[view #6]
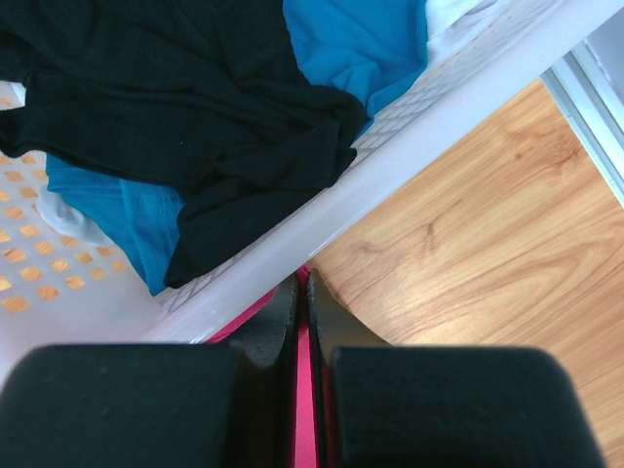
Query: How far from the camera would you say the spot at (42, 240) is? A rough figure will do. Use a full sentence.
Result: The spot at (42, 240) has a depth from the camera of 17 centimeters.
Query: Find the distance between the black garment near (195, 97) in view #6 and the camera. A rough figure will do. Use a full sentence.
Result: The estimated depth of the black garment near (195, 97) in view #6 from the camera is 17 centimeters.
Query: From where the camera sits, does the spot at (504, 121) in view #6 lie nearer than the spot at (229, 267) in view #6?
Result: no
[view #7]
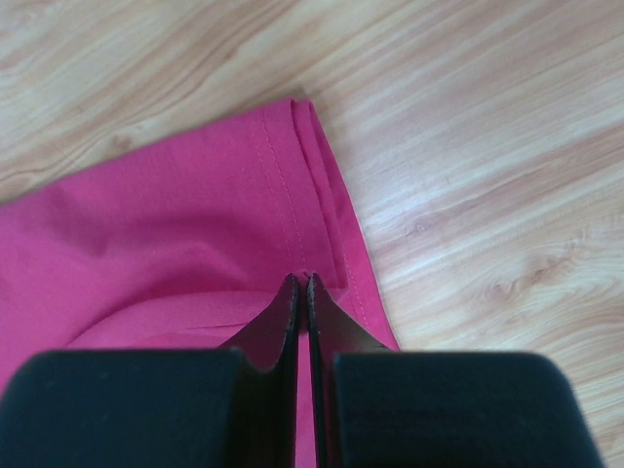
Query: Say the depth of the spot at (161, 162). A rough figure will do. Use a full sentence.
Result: The spot at (161, 162) sits 19 centimeters from the camera.
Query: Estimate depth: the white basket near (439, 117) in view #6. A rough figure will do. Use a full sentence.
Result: Relative to the camera, the white basket near (439, 117) in view #6 sits at a depth of 12 centimeters.
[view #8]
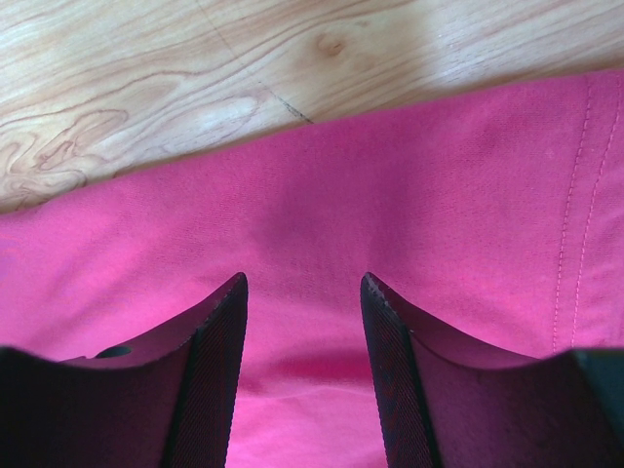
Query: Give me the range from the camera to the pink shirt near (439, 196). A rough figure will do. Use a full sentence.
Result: The distance from the camera to the pink shirt near (439, 196) is 14 centimeters.
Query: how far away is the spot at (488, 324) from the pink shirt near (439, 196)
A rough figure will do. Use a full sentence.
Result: Between the pink shirt near (439, 196) and the spot at (488, 324), the distance is 7 centimeters.
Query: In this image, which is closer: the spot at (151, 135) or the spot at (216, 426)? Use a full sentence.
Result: Measured from the camera, the closer of the spot at (151, 135) and the spot at (216, 426) is the spot at (216, 426).
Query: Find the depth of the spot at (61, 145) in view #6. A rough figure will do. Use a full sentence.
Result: Looking through the camera, the spot at (61, 145) in view #6 is about 15 centimeters away.
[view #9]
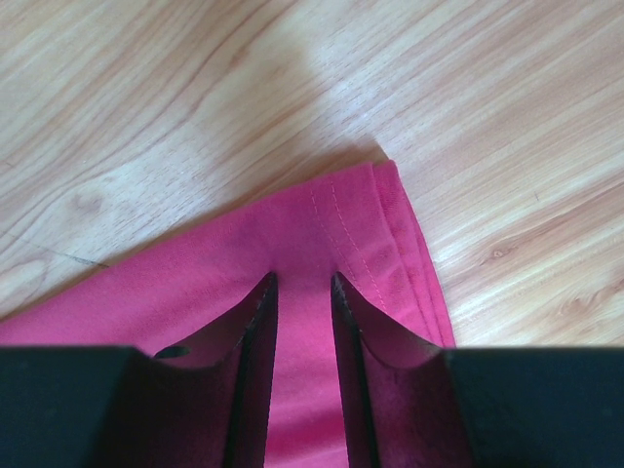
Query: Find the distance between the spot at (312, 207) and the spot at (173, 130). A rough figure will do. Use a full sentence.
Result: The Euclidean distance from the spot at (312, 207) to the spot at (173, 130) measures 5 centimeters.
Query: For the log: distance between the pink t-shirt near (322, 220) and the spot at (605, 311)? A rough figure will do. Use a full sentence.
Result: distance from the pink t-shirt near (322, 220) to the spot at (605, 311) is roughly 16 centimeters
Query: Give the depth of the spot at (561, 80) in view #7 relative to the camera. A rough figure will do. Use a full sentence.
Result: Along the camera's viewing axis, the spot at (561, 80) in view #7 is 17 centimeters out.
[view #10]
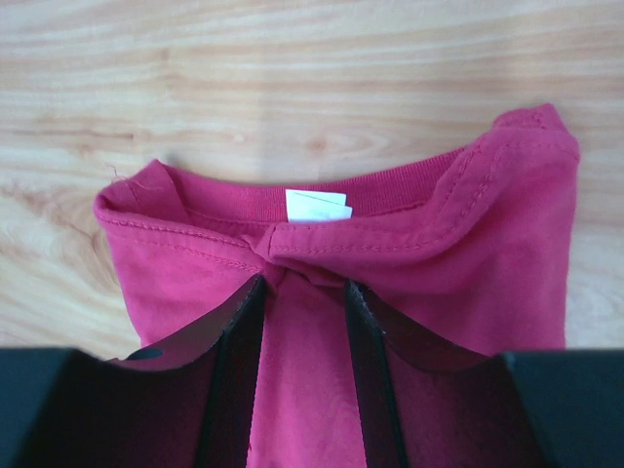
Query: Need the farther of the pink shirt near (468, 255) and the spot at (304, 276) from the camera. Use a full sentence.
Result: Given the pink shirt near (468, 255) and the spot at (304, 276), the farther one from the lens is the spot at (304, 276).
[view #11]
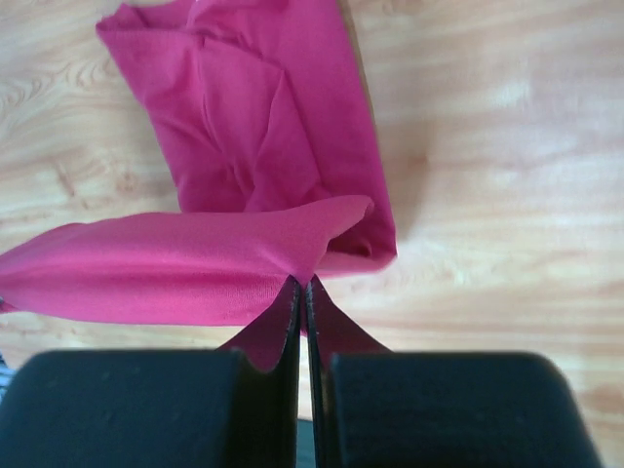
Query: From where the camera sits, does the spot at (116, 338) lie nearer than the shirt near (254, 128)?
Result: no
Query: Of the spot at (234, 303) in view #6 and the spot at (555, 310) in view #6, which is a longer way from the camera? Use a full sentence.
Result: Of the two, the spot at (234, 303) in view #6 and the spot at (555, 310) in view #6, the farther is the spot at (555, 310) in view #6.
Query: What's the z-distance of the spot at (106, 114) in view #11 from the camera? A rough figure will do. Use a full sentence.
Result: From the lens, the spot at (106, 114) in view #11 is about 35 centimeters away.
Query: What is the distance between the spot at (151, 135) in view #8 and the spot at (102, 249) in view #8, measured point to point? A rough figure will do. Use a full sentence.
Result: The spot at (151, 135) in view #8 and the spot at (102, 249) in view #8 are 7 centimeters apart.
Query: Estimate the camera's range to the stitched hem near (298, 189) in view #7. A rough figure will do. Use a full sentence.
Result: The scene depth at the stitched hem near (298, 189) in view #7 is 19 centimeters.
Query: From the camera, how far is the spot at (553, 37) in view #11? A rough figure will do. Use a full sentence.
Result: In camera coordinates, the spot at (553, 37) in view #11 has a depth of 21 centimeters.
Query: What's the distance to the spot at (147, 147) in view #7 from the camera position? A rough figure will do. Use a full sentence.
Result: The distance from the camera to the spot at (147, 147) in view #7 is 19 centimeters.
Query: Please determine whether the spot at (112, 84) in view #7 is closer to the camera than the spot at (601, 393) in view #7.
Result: yes
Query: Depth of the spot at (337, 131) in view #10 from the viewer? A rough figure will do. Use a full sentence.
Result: Looking through the camera, the spot at (337, 131) in view #10 is about 15 centimeters away.
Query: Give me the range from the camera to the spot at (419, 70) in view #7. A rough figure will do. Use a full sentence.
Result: The distance between the lens and the spot at (419, 70) in view #7 is 17 centimeters.
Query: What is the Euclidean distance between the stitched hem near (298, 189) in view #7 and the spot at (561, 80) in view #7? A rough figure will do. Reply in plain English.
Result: Straight-line distance, the stitched hem near (298, 189) in view #7 to the spot at (561, 80) in view #7: 13 centimeters.
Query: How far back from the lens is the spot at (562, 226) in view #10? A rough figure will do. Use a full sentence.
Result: The spot at (562, 226) in view #10 has a depth from the camera of 11 centimeters.
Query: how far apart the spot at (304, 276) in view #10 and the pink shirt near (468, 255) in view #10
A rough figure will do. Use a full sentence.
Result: The real-world distance between the spot at (304, 276) in view #10 and the pink shirt near (468, 255) in view #10 is approximately 6 centimeters.
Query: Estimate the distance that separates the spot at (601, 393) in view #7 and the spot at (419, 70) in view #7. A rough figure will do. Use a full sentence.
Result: Going straight from the spot at (601, 393) in view #7 to the spot at (419, 70) in view #7 covers 22 centimeters.
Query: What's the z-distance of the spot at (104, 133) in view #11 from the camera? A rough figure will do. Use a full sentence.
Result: The spot at (104, 133) in view #11 appears at a camera distance of 36 centimeters.
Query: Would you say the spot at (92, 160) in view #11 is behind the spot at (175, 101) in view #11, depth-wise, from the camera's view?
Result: yes
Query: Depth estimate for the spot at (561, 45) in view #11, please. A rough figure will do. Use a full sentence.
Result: The spot at (561, 45) in view #11 is at a depth of 21 centimeters.
